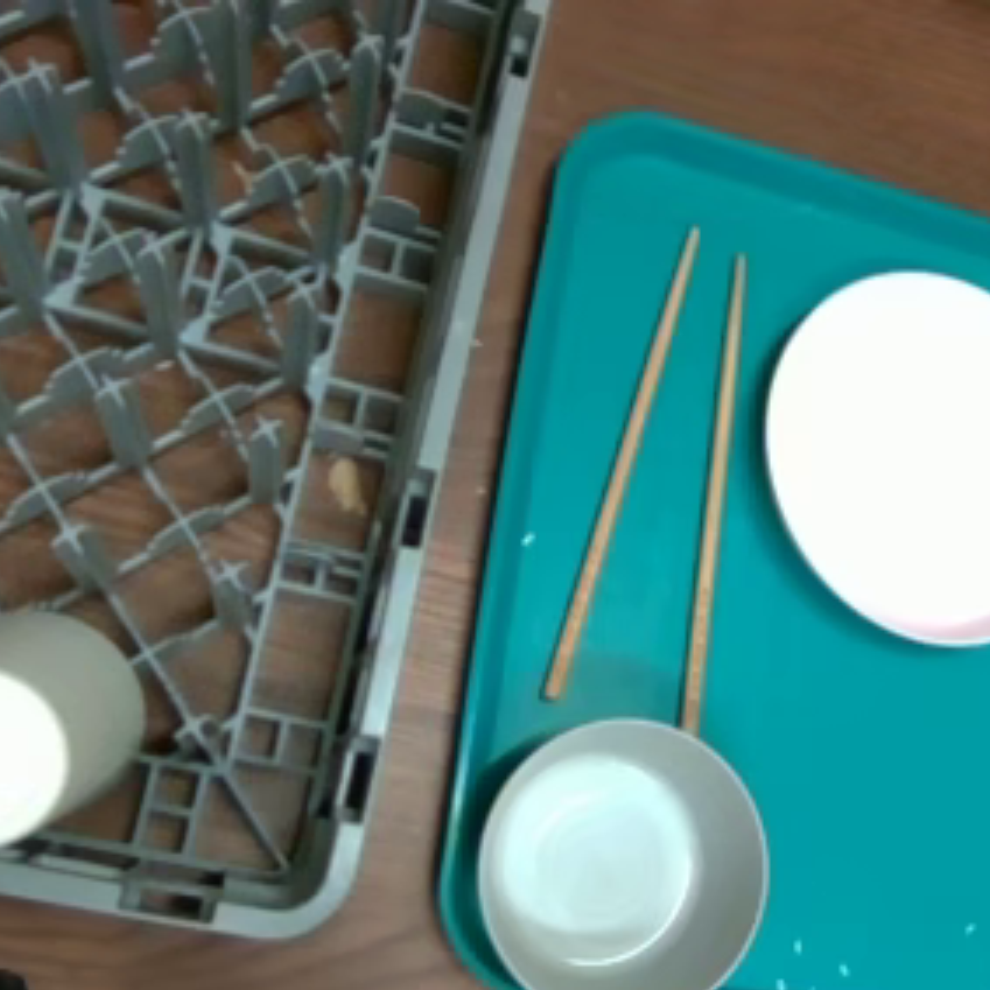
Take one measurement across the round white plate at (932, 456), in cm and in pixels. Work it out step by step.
Physical size ≈ 18.4 cm
Edge pixels: (932, 274), (932, 641)
Size in the image = 641 − 274 = 367 px
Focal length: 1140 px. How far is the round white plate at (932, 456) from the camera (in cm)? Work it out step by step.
Depth = focal length × physical size ÷ size in the image = 1140 × 18.4 ÷ 367 = 57.2 cm
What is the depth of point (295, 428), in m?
0.481
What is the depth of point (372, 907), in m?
0.470
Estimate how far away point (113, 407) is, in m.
0.392
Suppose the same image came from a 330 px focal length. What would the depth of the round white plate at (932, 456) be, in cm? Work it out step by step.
Depth = focal length × physical size ÷ size in the image = 330 × 18.4 ÷ 367 = 16.5 cm
